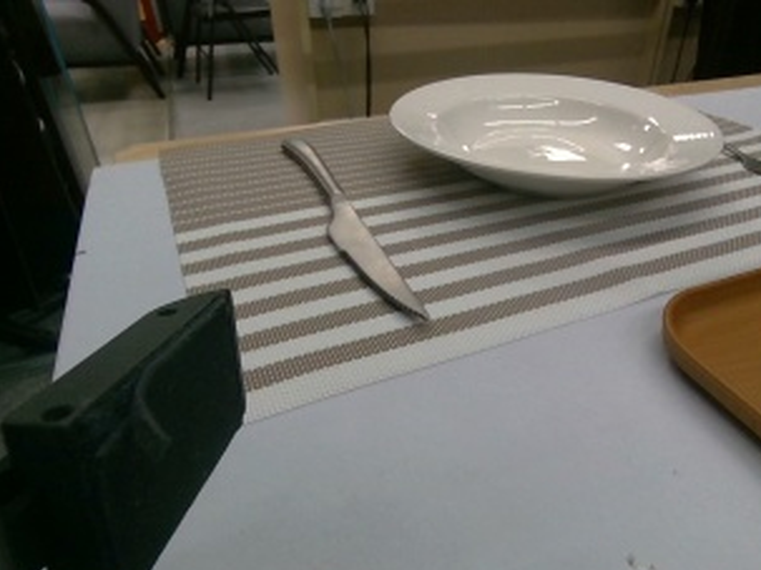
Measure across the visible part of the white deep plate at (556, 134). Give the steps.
Real size ≈ 19.9 cm
Edges: (392, 125), (720, 145)
Size in pixels = √((720 − 392)² + (145 − 125)²) = 329 px
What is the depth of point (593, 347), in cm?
22.4
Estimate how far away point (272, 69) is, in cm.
333.0
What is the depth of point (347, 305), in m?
0.24
